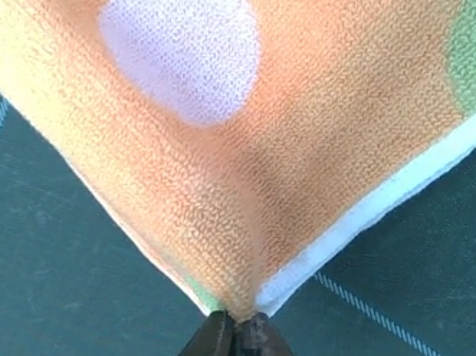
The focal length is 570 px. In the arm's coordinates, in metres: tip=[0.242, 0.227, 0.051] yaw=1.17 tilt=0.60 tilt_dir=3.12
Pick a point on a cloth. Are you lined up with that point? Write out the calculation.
Cloth: pixel (216, 131)
Going straight down, the gripper lands at: (267, 276)
Offset right in the picture ≈ -0.009 m
Offset up in the picture ≈ 0.048 m
Picture right, in the arm's axes = (cos(yaw), sin(yaw)) = (cos(1.17), sin(1.17)) = (0.390, 0.921)
Picture up, in the arm's axes = (-sin(yaw), cos(yaw)) = (-0.921, 0.390)
Move = offset right × picture right + offset up × picture up = -0.009 × (0.390, 0.921) + 0.048 × (-0.921, 0.390) = (-0.048, 0.010) m
New position = tip + move = (0.242, 0.227) + (-0.048, 0.010) = (0.194, 0.237) m
Distance to move = √((-0.048)² + 0.010²) = 0.049 m
Lined up (within 0.02 m)? 0.049 ≥ 0.02, so no
